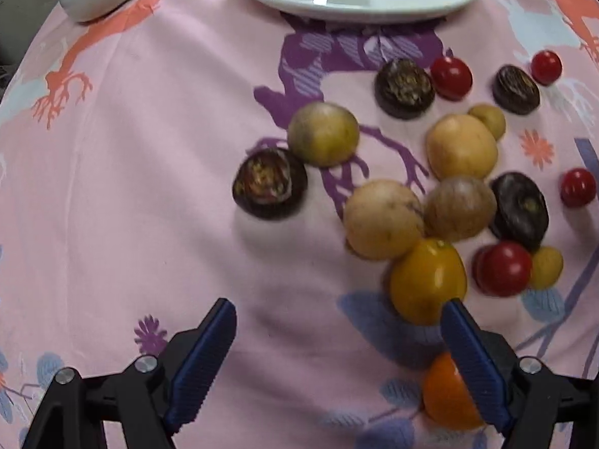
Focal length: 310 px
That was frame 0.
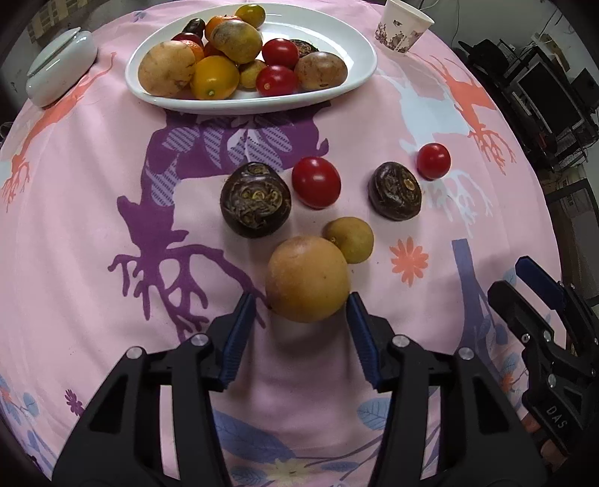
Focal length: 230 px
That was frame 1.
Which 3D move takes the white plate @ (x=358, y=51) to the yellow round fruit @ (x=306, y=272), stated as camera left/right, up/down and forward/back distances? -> left: 6.1 centimeters, down: 21.9 centimeters, back: 7.9 centimeters
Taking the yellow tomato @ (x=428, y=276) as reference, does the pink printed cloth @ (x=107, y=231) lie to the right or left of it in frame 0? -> left
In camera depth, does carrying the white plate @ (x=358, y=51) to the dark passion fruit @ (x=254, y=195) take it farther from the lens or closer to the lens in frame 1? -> closer
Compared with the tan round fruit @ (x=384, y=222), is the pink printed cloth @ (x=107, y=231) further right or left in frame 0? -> left
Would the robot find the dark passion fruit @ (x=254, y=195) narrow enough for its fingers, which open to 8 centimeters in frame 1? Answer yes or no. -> yes
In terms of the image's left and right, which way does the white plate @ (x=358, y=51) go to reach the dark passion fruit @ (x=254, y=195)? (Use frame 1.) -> left
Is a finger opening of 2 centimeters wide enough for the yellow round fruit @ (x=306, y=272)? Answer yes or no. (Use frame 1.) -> no
